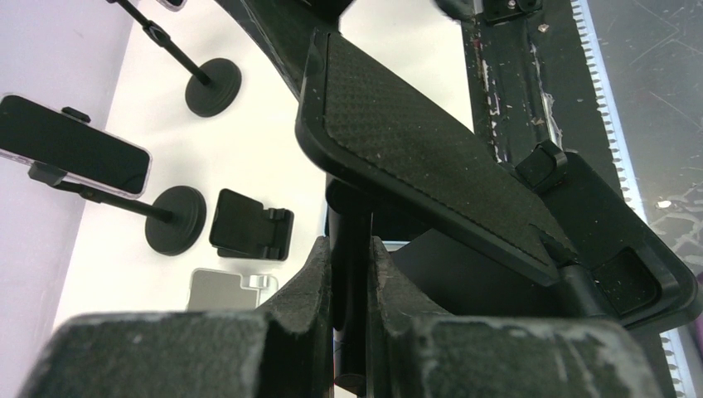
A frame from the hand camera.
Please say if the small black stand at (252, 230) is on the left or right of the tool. I'd say left.
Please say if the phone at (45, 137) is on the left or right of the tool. I'd say left.
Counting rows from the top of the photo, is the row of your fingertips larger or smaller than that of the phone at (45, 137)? The row number is larger for the fingertips.
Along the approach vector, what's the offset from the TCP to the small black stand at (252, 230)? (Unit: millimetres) The small black stand at (252, 230): 177 millimetres.
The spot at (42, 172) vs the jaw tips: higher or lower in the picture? The spot at (42, 172) is higher in the picture.
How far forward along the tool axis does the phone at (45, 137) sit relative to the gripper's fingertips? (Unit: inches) 8.3 inches more.
